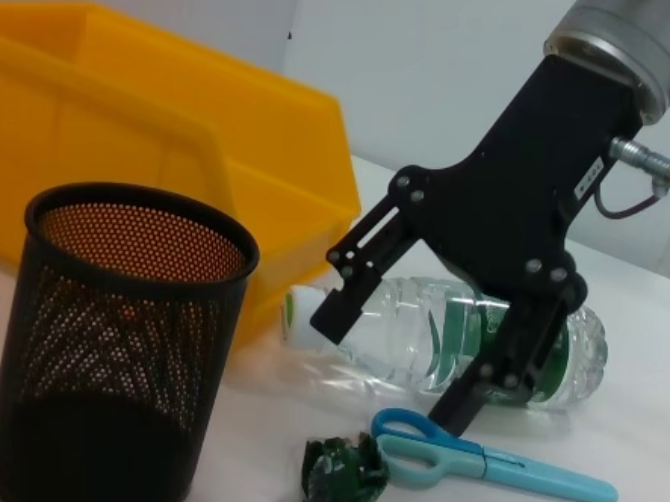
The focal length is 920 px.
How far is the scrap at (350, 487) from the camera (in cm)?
37.5
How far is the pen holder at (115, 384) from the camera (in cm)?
31.7
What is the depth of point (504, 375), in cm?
34.9
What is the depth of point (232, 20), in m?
0.792
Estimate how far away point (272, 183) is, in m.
0.561
